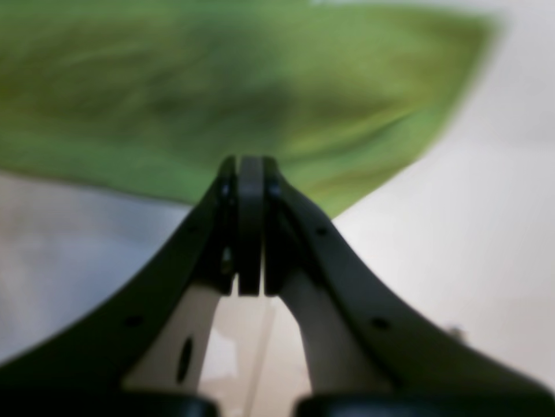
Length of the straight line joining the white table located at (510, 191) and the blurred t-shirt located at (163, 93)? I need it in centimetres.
23.6 cm
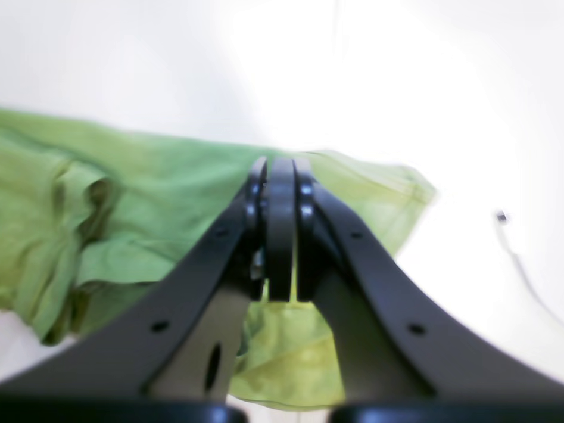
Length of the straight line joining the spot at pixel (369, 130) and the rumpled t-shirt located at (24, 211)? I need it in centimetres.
24.8 cm
